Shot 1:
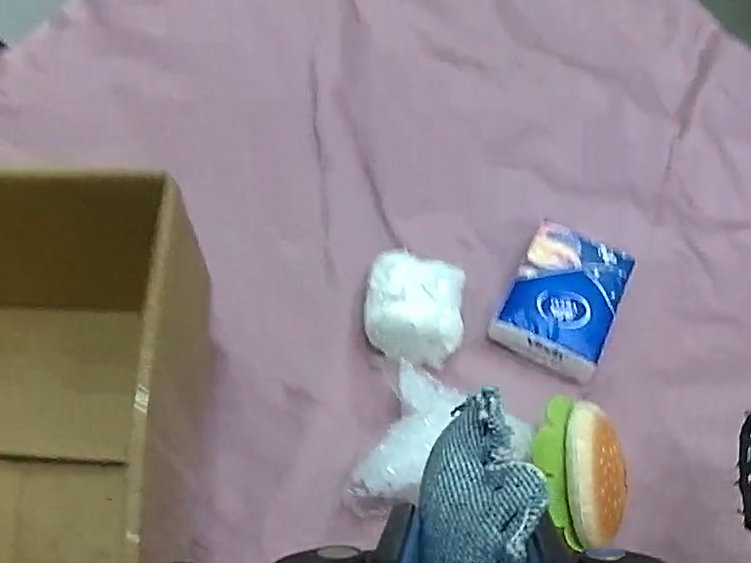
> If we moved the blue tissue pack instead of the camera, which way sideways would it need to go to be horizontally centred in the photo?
left
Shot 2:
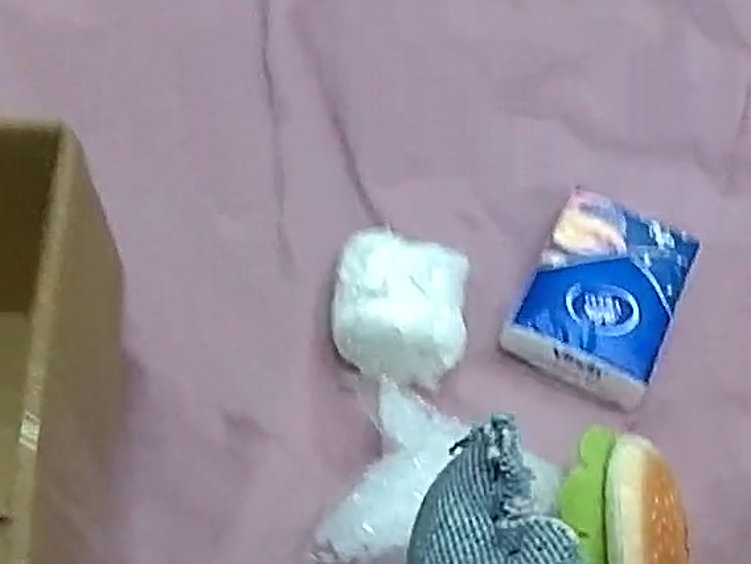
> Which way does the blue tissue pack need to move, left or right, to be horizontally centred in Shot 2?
left
